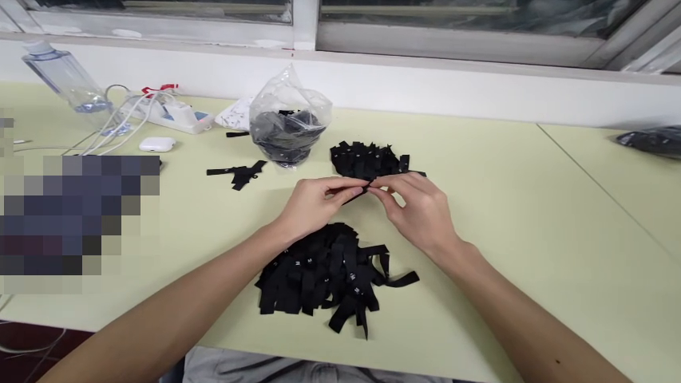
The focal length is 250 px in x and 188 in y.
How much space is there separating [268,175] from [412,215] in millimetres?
250

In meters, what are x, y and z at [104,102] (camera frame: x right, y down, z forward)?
(-0.448, -0.217, 0.392)

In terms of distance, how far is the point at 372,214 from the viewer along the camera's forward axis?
42.0 cm

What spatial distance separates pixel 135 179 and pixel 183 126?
0.514 feet

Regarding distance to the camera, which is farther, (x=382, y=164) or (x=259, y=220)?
(x=382, y=164)

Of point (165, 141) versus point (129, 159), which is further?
point (165, 141)

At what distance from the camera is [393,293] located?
0.353m

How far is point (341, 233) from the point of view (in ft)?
1.213

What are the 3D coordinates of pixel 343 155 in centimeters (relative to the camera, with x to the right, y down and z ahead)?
(0.5, -9.1, 46.8)

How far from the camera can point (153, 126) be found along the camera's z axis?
18.63 inches

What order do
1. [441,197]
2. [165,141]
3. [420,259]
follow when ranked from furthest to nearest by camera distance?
[165,141] → [420,259] → [441,197]

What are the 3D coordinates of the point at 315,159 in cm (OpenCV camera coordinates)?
(-5.0, -8.2, 47.1)

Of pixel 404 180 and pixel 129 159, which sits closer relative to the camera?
pixel 404 180

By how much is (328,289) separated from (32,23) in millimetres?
953

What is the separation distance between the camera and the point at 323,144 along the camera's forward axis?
49.6cm

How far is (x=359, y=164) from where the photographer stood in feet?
1.499

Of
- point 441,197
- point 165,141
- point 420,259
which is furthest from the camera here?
point 165,141

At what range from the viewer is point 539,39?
0.518m

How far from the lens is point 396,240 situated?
0.394m

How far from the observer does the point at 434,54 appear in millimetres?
545

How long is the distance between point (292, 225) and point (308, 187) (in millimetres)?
65

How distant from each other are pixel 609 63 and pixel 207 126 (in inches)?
35.88

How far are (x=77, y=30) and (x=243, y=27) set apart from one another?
0.401 meters
